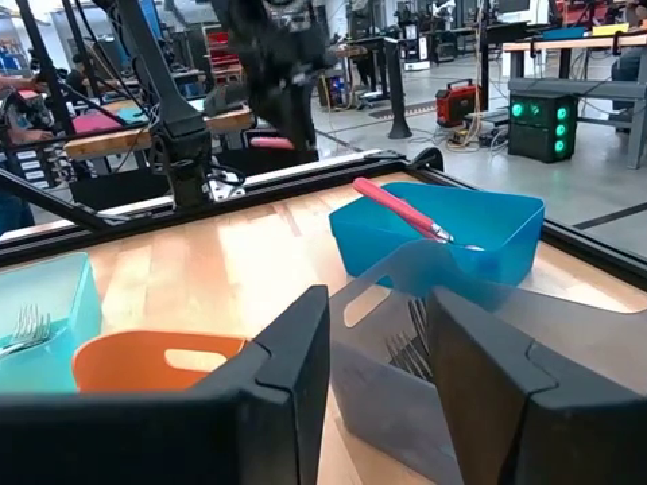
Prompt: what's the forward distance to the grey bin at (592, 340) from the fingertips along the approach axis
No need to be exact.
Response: 140 mm

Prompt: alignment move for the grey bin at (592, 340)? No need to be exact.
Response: Right by 152 mm and down by 100 mm

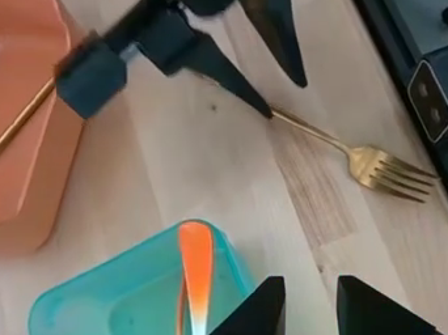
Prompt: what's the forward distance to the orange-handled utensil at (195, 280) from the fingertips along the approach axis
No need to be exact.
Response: 118 mm

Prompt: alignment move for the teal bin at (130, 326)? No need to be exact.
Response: Left by 110 mm and down by 119 mm

